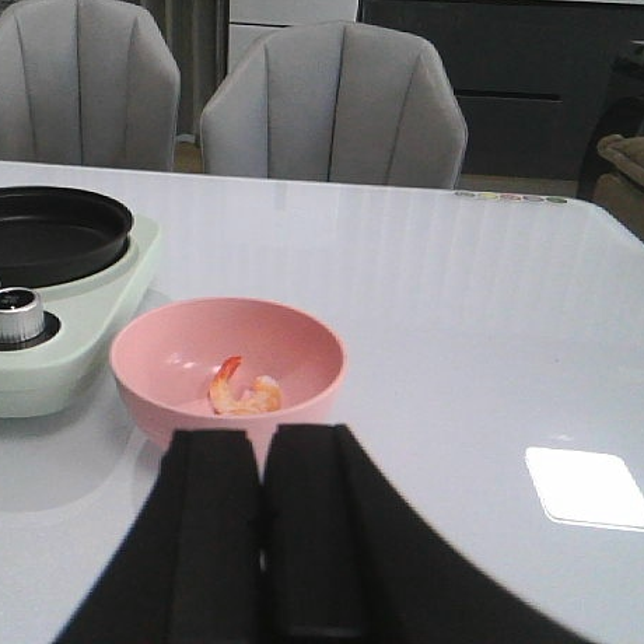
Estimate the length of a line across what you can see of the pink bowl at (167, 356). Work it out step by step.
Actual span: about 12.1 cm
Edges: (109, 357), (334, 393)
Span in the image = sqrt((334 - 109)^2 + (393 - 357)^2) = 228 px
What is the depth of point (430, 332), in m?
0.539
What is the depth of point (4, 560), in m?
0.325
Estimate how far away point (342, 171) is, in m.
1.328
